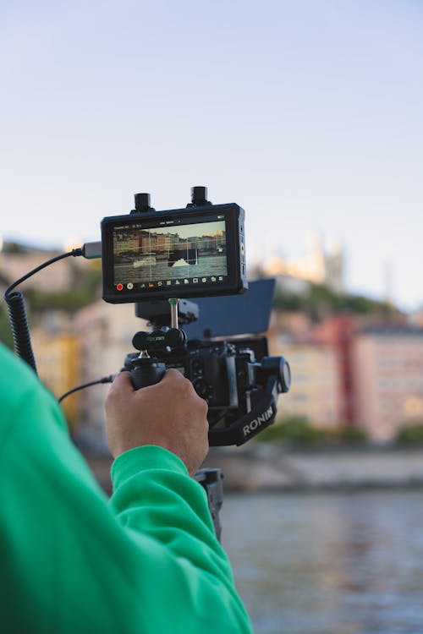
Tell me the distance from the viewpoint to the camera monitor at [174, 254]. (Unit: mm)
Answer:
1472 mm.
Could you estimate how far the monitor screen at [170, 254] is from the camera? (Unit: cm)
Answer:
147.0 cm.
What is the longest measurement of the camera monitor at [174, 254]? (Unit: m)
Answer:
0.144 m.
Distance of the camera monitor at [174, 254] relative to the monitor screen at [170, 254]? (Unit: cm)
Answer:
0.5 cm.
